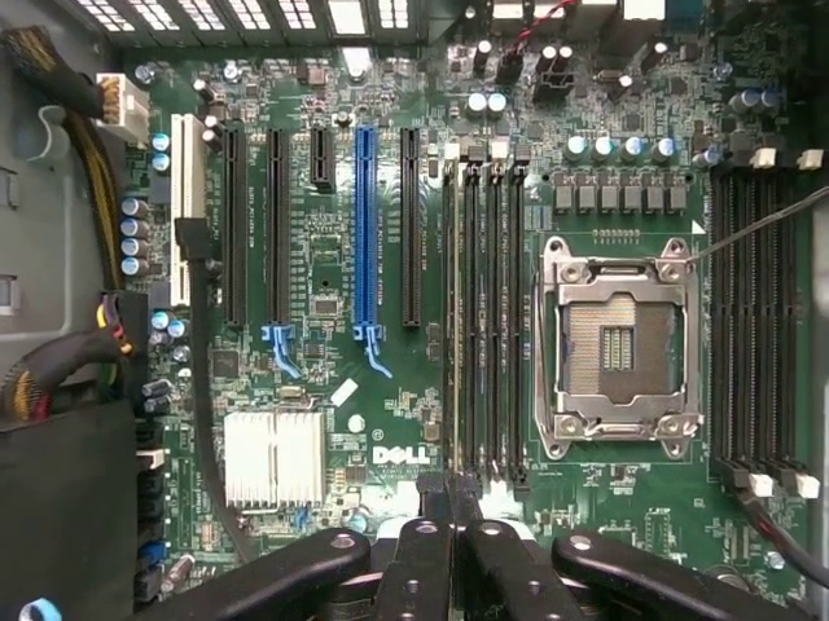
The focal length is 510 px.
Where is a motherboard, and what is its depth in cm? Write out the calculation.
Location: (369, 223)
Endpoints: (152, 302), (803, 302)
Apparent span = 803 - 152 = 651 px
True span ≈ 30.9 cm
Depth = focal length · true span / apparent span = 510 · 30.9 / 651 = 24.2 cm
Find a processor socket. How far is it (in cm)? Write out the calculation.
Location: (617, 320)
Endpoints: (617, 259), (617, 440)
Apparent span = 440 - 259 = 181 px
True span ≈ 8.4 cm
Depth = focal length · true span / apparent span = 510 · 8.4 / 181 = 23.7 cm
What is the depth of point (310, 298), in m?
0.24
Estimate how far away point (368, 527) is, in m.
0.24
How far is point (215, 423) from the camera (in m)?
0.24
